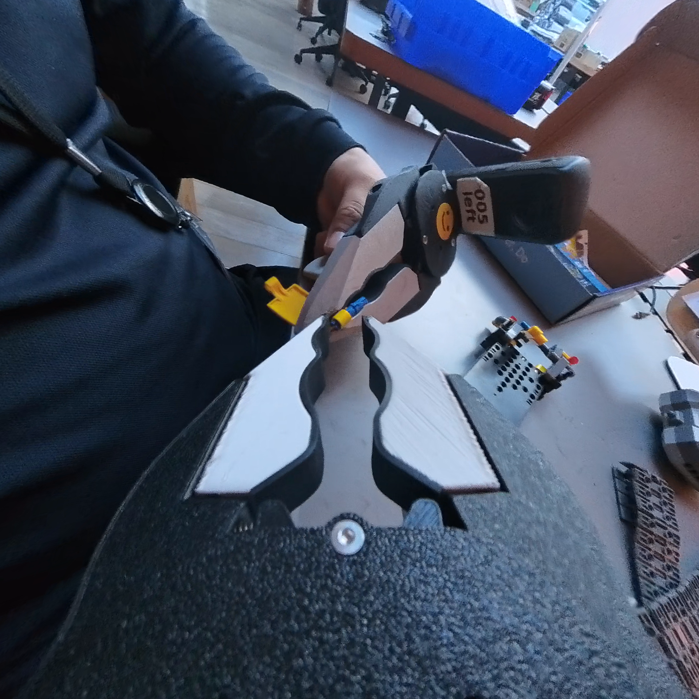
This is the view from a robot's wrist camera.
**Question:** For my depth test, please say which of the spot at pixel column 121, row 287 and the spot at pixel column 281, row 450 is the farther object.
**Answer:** The spot at pixel column 121, row 287.

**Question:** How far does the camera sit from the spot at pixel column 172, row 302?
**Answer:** 18.2 centimeters.

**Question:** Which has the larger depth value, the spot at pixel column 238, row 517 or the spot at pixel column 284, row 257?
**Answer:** The spot at pixel column 284, row 257.

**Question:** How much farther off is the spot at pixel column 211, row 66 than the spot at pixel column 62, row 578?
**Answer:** 10.0 centimeters.

